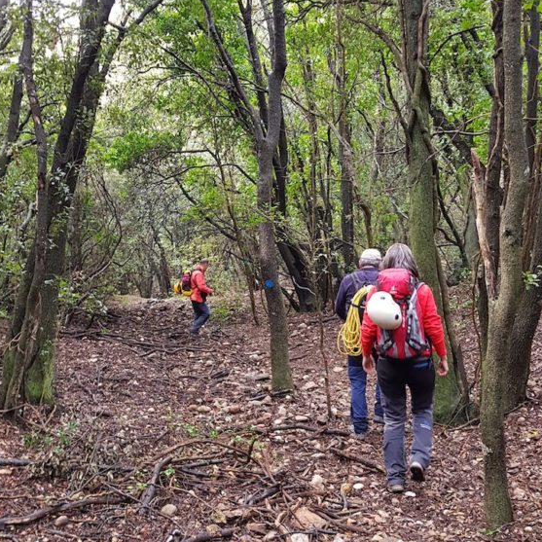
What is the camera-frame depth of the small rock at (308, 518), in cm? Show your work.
Edges: (294, 510), (323, 528)
Real size across the view ≈ 24.7 cm
Size in pixels = √((323 − 294)² + (528 − 510)²) = 34 px
Focal length ≈ 610 px
Depth = focal length × real size / size in pixels = 610 × 24.7 / 34 = 443.1 cm
